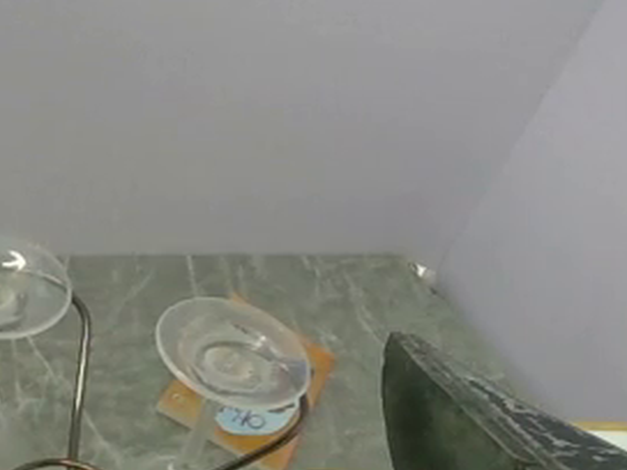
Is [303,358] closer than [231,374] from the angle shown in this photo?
No

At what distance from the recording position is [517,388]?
1.094 metres

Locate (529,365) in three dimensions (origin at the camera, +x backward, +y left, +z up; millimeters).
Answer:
(-1125, -252, -155)

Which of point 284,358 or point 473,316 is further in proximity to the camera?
point 473,316

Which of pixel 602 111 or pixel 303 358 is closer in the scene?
pixel 303 358

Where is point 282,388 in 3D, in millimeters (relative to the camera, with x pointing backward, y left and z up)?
(-380, 14, -64)

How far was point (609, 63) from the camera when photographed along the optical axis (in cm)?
104.2

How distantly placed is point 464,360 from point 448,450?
98.3 cm

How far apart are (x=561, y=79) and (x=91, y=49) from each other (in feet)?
1.861

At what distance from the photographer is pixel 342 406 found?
924mm

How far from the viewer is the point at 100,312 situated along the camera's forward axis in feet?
2.905

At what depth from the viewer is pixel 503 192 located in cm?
115.6

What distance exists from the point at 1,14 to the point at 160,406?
371 millimetres

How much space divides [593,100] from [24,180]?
2.065 ft

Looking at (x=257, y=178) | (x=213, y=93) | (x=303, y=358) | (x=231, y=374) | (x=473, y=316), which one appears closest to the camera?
(x=231, y=374)

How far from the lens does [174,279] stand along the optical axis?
3.203ft

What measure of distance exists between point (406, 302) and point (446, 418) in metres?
1.016

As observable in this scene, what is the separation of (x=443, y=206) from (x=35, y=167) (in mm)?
546

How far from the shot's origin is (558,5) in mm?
1030

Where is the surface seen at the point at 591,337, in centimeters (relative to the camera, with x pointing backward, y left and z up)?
(-105.6, -30.3, -11.4)

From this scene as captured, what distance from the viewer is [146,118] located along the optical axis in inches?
34.12

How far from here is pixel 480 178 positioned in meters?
1.177

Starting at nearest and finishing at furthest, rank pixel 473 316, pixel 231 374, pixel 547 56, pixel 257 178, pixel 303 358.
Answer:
pixel 231 374 < pixel 303 358 < pixel 257 178 < pixel 547 56 < pixel 473 316
